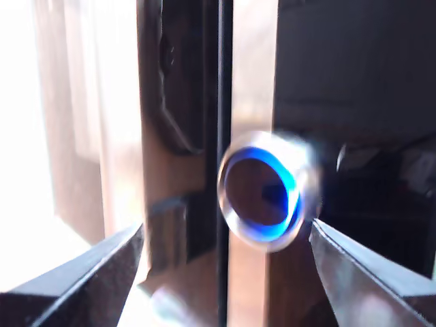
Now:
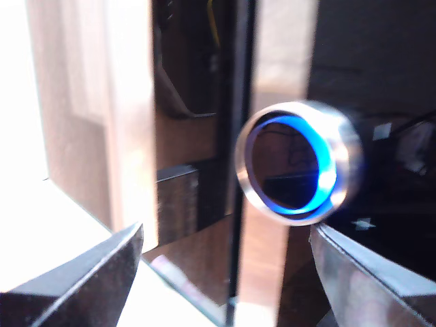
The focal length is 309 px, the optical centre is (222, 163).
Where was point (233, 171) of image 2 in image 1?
[217, 202]
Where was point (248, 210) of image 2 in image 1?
[231, 238]
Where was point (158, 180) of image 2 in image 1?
[148, 213]
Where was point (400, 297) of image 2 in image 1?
on the gripper
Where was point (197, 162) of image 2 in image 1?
[186, 195]
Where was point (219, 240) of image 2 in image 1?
[209, 270]
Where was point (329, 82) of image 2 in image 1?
[293, 116]
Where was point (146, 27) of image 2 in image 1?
[134, 76]
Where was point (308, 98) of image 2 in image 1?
[277, 131]
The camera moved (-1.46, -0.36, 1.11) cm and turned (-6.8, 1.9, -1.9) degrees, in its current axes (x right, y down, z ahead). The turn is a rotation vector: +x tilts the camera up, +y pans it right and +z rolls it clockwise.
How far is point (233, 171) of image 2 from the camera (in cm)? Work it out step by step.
In image 1: (217, 202)
Lens distortion: small
With the camera's turn undone = (217, 202) rotated by (6.8, -1.9, 1.9) degrees = (206, 165)
Disparity in x = 206 - 233 = -27 px
Pixels from centre = 206 - 222 = -16 px
Depth = (focal length × move right - pixels from centre × move ahead) / disparity = (309 × (-1.46) - (-16) × 1.11) / (-27) = (-451.14 - (-17.76)) / (-27) = -433.38 / (-27) = 16.1 cm
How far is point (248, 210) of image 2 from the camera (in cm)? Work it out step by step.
In image 1: (231, 238)
Lens distortion: small
With the camera's turn undone = (231, 238) rotated by (6.8, -1.9, 1.9) degrees = (219, 200)
Disparity in x = 219 - 248 = -29 px
Pixels from centre = 219 - 222 = -3 px
Depth = (focal length × move right - pixels from centre × move ahead) / disparity = (309 × (-1.46) - (-3) × 1.11) / (-29) = (-451.14 - (-3.33)) / (-29) = -447.81 / (-29) = 15.4 cm
